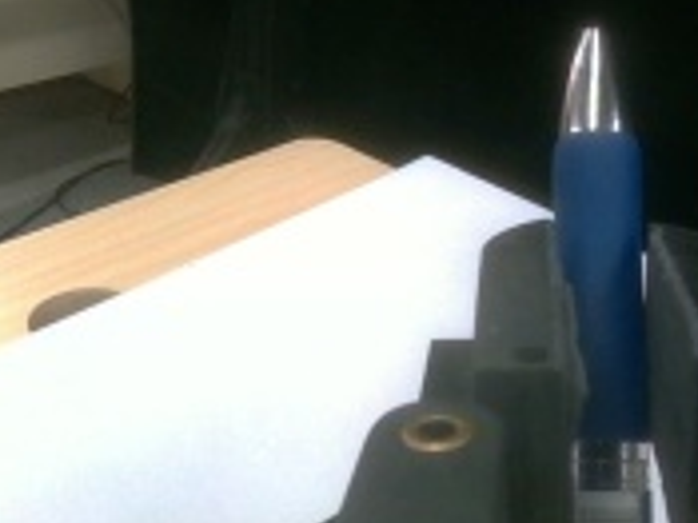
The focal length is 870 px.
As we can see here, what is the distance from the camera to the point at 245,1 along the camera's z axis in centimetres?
142.9

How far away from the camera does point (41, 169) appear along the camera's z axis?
194.3 cm

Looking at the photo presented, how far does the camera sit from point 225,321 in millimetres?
429

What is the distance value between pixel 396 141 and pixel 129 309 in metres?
0.867

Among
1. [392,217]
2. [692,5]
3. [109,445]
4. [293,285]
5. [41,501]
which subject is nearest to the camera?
[41,501]

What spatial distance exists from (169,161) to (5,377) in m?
1.351

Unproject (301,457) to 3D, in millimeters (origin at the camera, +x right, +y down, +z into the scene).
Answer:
(-17, 78, 357)

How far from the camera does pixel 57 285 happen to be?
1.581 feet

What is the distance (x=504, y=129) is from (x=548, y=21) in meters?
0.153

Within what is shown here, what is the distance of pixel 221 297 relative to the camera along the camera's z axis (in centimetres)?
44.4

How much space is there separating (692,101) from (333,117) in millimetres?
611

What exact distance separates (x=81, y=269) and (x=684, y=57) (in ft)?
2.202

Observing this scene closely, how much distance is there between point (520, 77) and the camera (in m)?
1.052

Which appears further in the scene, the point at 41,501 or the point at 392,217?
the point at 392,217

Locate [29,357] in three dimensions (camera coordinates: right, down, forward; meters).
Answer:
(-0.131, 0.040, 0.399)

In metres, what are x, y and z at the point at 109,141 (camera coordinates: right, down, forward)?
(-0.518, -0.269, 2.070)

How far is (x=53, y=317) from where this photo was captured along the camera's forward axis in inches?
18.01

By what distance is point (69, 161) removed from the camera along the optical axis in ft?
6.518

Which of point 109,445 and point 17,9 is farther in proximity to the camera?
point 17,9

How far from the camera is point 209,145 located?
5.317 ft

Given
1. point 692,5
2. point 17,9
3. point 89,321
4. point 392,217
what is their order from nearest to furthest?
point 89,321, point 392,217, point 692,5, point 17,9

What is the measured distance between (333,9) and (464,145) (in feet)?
1.015
